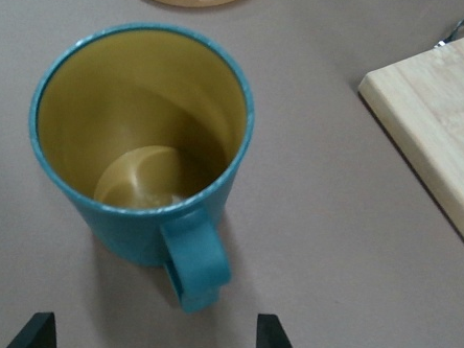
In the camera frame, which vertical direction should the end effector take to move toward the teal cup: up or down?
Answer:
Up
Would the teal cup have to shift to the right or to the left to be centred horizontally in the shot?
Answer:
Right
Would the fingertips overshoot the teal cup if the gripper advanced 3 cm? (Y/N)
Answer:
N
